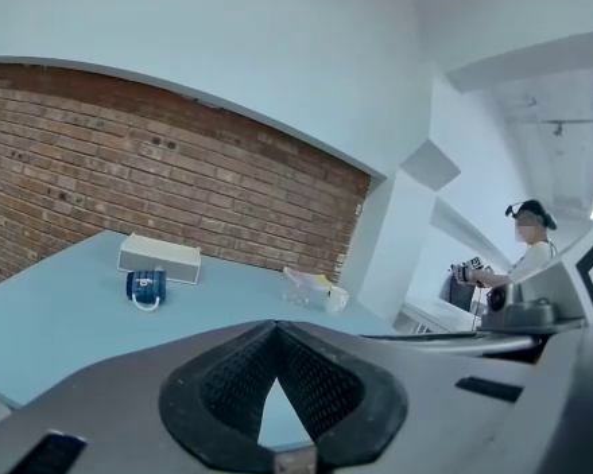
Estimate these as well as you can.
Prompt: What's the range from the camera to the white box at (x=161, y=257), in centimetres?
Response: 50.8 centimetres

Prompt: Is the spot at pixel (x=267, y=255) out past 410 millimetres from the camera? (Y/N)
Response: Y

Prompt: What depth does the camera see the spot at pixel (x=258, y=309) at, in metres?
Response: 0.590 metres

